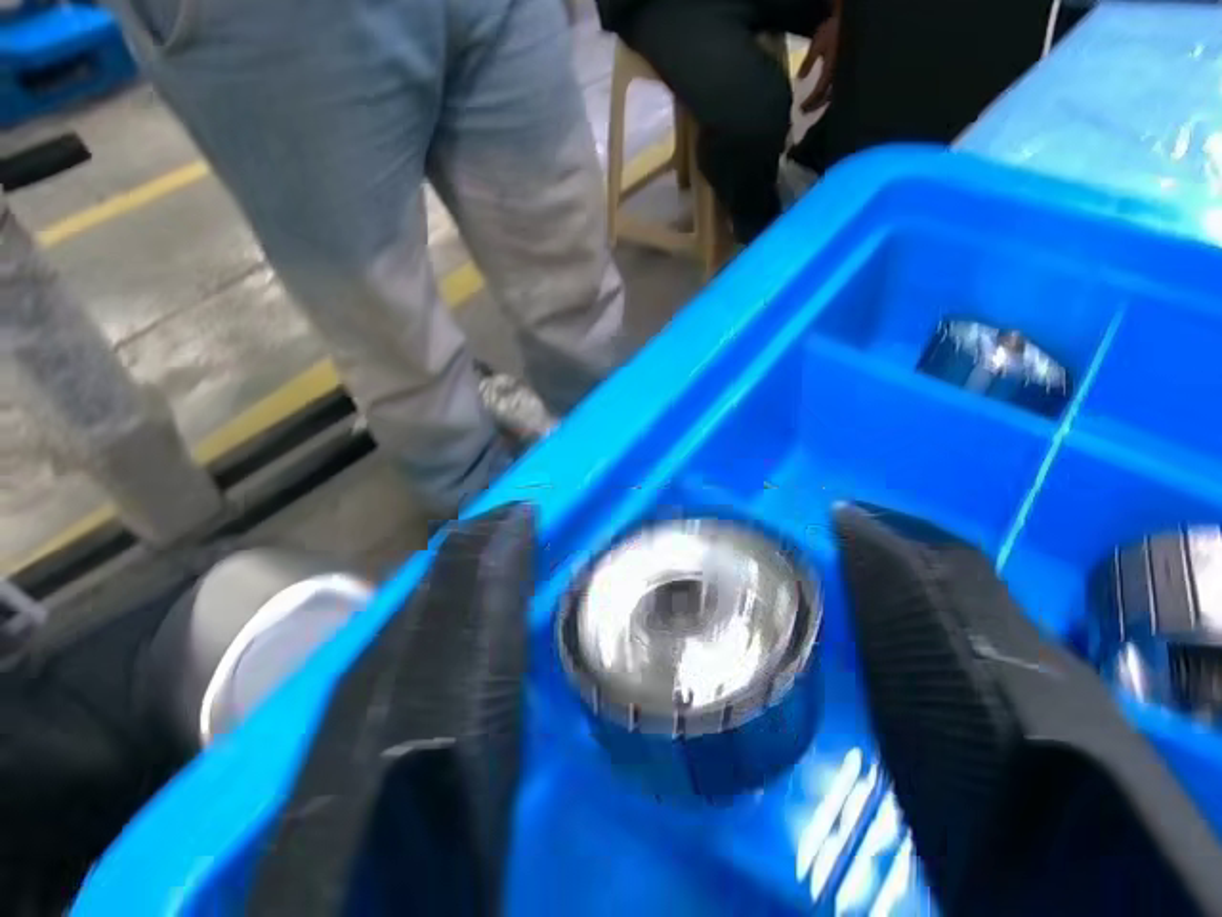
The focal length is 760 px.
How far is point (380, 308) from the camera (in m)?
0.720
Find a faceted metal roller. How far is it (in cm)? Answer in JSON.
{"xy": [690, 625], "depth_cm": 9.8}
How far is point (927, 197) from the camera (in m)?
0.182
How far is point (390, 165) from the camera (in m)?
0.615
